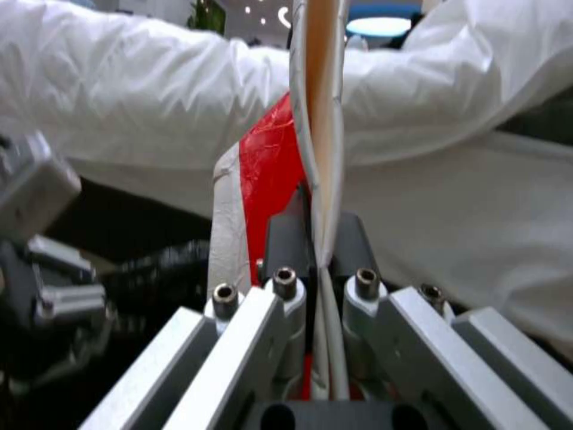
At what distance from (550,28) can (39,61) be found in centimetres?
78.4

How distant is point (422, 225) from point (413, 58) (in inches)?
7.23

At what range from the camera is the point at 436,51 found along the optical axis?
0.409 m

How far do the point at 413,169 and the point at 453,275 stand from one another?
5.42 inches

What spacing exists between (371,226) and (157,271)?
1.065 feet

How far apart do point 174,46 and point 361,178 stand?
342mm

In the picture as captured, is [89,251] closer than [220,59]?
No

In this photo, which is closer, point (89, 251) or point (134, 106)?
point (134, 106)

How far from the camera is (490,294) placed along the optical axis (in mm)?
434

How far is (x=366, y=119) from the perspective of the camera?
406 mm

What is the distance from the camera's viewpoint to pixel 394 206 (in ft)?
1.454

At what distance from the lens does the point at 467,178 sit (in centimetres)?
42.8

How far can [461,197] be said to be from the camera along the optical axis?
43.1 centimetres

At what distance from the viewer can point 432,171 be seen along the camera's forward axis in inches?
16.95

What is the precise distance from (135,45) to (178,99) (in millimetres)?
107

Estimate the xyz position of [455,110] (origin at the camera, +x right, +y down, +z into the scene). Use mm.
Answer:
(229, -107, 393)

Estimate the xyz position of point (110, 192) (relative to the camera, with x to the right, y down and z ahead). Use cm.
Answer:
(-33.1, -3.1, 53.9)

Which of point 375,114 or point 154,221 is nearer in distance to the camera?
point 375,114

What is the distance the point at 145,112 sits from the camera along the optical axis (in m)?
0.459

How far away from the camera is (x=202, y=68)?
469mm

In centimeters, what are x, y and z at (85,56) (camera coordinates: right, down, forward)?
(-33.2, -19.5, 47.1)
